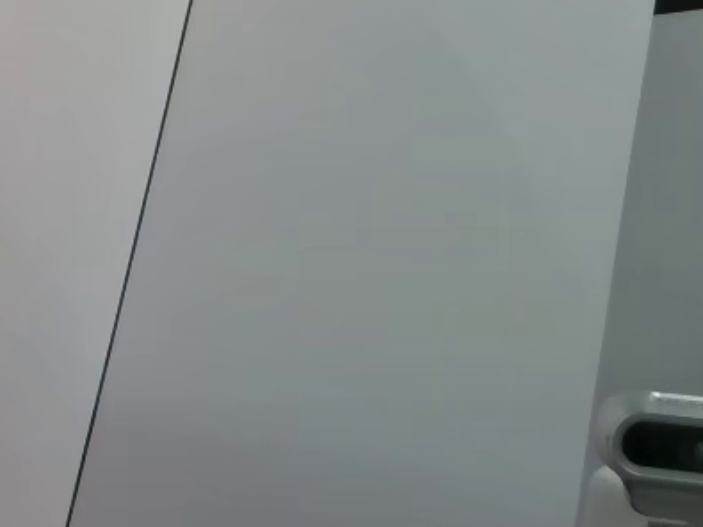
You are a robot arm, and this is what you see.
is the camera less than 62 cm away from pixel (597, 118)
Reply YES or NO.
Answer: NO
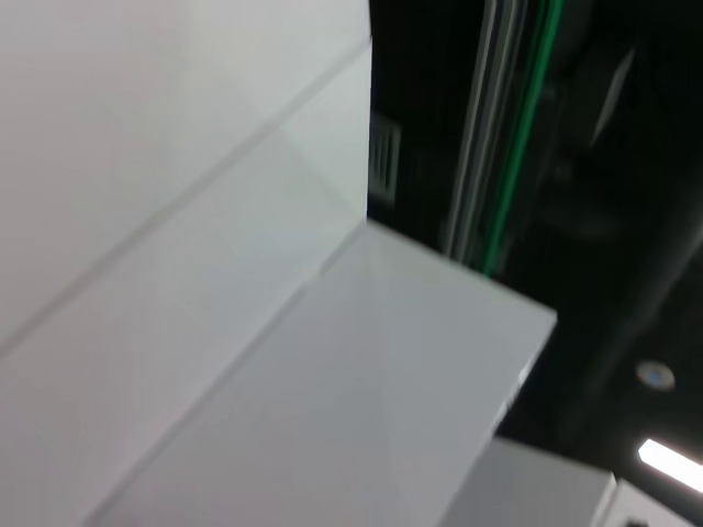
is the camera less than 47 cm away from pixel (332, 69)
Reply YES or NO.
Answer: NO
